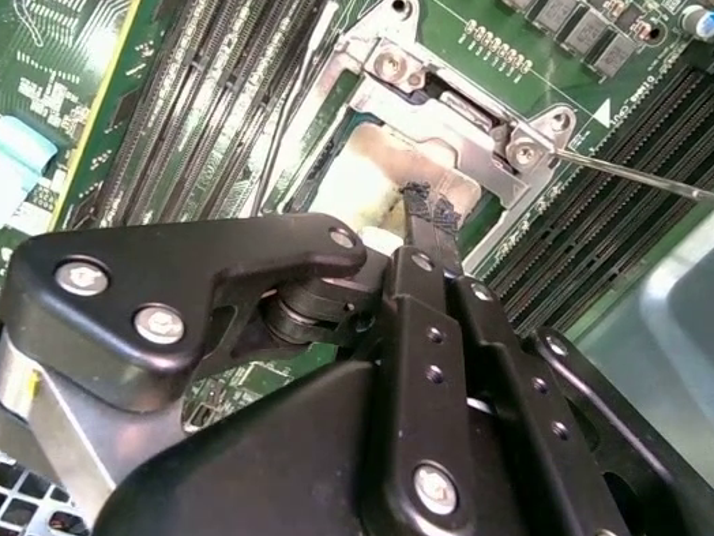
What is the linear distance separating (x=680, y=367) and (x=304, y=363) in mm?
127

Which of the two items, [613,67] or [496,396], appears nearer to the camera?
[496,396]

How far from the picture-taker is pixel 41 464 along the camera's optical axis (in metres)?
0.08

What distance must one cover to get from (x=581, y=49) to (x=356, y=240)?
0.264 feet

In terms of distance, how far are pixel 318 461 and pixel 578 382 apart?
0.07m

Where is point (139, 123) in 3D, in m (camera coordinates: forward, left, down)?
(0.153, 0.061, -0.041)

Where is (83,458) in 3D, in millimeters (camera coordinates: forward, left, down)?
(66, 33, 23)

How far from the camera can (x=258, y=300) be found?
0.330 feet

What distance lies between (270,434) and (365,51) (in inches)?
4.35

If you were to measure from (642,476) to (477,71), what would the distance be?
10.7 cm

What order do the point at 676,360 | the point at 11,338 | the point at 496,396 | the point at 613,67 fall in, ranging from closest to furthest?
1. the point at 11,338
2. the point at 496,396
3. the point at 613,67
4. the point at 676,360

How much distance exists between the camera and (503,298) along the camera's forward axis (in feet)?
0.61

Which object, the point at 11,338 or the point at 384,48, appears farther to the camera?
the point at 384,48

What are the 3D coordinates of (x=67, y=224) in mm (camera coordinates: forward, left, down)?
(148, 78, -12)

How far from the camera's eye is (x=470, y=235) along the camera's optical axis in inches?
6.85

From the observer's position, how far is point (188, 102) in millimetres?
151

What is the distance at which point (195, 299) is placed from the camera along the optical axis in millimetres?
78

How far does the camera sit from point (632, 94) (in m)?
0.15

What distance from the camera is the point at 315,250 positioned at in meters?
0.10

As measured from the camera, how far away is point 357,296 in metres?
0.11

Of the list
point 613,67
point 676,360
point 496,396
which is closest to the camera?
point 496,396

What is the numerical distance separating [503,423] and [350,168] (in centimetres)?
9.0
